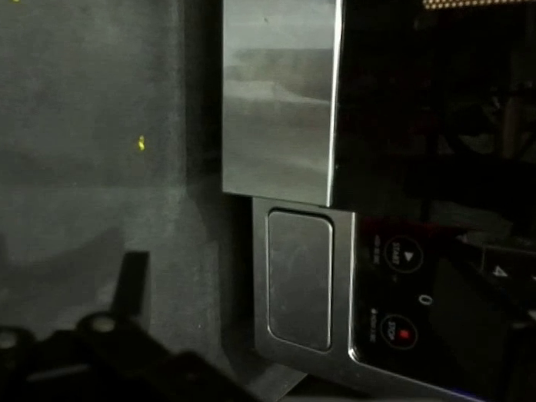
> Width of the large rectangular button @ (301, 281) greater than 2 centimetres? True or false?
True
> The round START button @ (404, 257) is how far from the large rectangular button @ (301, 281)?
Around 5.0 centimetres
